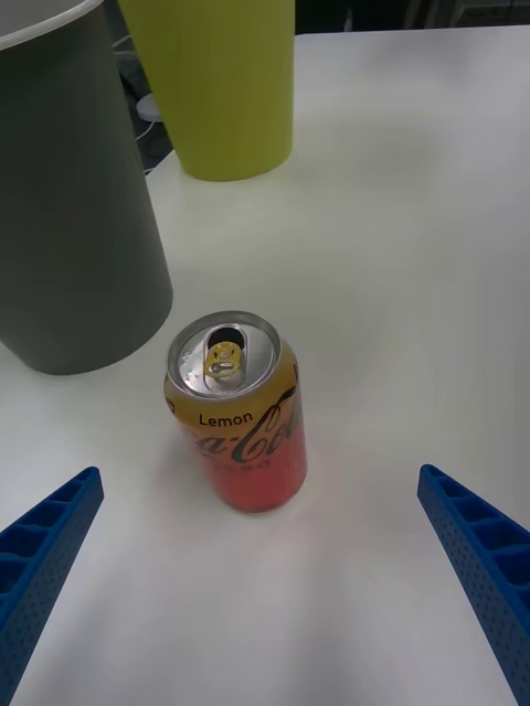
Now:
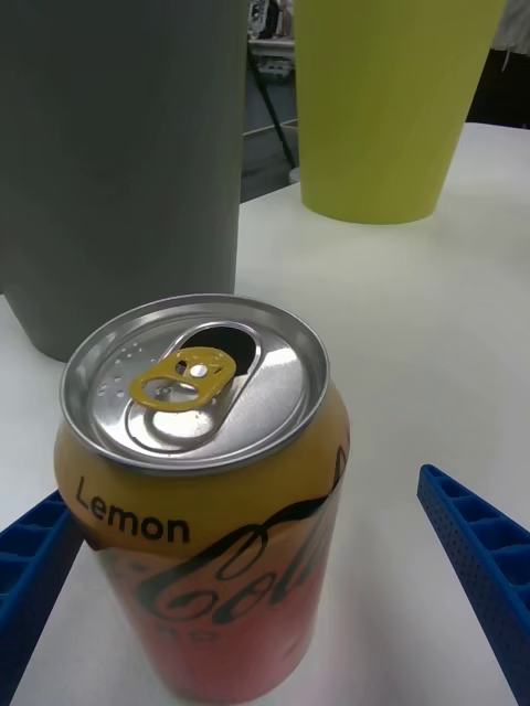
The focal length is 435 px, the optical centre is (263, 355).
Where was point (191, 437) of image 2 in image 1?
[237, 382]
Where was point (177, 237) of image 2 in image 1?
[127, 260]
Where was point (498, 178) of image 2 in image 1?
[333, 97]
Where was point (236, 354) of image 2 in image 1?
[236, 340]
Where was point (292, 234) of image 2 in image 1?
[187, 207]
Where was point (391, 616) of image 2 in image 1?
[344, 438]
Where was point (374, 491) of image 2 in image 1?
[315, 379]
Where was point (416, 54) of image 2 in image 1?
[240, 37]
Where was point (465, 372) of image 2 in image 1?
[348, 282]
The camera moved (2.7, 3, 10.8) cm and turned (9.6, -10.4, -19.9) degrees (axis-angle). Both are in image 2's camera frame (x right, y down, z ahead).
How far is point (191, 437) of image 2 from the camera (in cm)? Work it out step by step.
In image 1: (237, 382)
Lens distortion: small
With the camera's turn undone = (237, 382) rotated by (-9.6, 10.4, 19.9) degrees = (294, 459)
Disparity in x = 294 - 191 = 103 px
Pixels from centre = 294 - 263 = 31 px
Depth = (focal length * move right - pixels from centre * move ahead) / disparity = (435 * 2.7 - 31 * 10.8) / 103 = (1174.5 - 334.8) / 103 = 839.7 / 103 = 8.2 cm
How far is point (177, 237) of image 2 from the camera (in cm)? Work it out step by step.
In image 1: (127, 260)
Lens distortion: small
With the camera's turn undone = (127, 260) rotated by (-9.6, 10.4, 19.9) degrees = (236, 310)
Disparity in y = 310 - 237 = 73 px
Pixels from centre = 310 - 355 = -45 px
Depth = (focal length * move down - pixels from centre * move ahead) / disparity = (435 * 3 - (-45) * 10.8) / 73 = (1305 - (-486)) / 73 = 1791 / 73 = 24.5 cm
